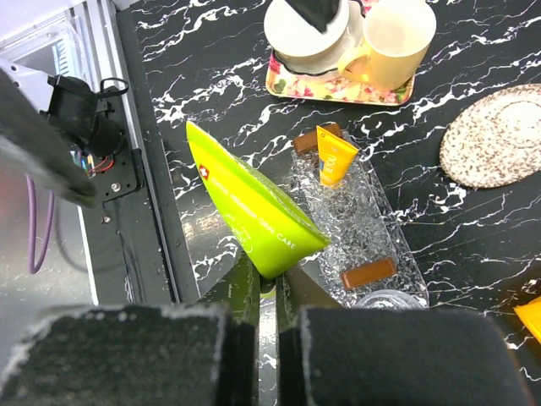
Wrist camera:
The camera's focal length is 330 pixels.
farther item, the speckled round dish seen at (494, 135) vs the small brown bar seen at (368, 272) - The speckled round dish.
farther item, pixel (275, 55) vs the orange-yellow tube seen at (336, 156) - Pixel (275, 55).
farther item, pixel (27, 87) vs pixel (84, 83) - Pixel (84, 83).
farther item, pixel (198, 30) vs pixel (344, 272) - Pixel (198, 30).
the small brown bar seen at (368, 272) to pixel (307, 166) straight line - 147mm.
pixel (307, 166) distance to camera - 414mm.
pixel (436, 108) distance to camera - 461mm.
